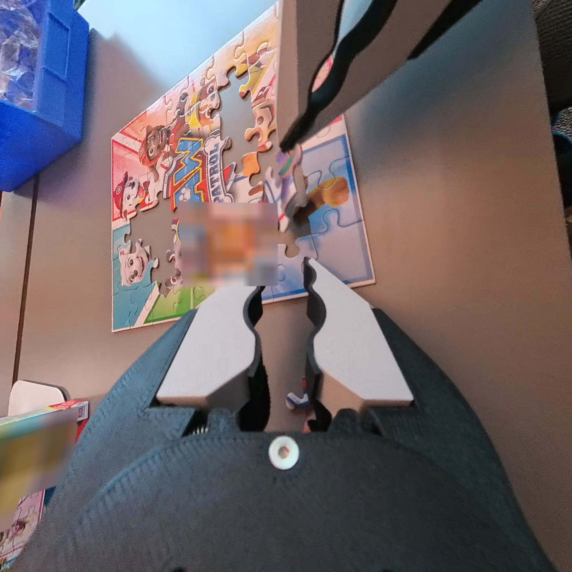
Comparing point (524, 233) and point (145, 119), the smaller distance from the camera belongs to point (524, 233).
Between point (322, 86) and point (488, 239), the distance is 109 mm.
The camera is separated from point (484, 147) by 119 mm.
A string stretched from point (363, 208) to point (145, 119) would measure 266 mm.
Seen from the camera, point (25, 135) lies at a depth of 304 mm.
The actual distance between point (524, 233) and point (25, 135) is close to 508 mm.
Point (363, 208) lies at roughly 144 mm from the camera.
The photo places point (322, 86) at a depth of 119 mm.
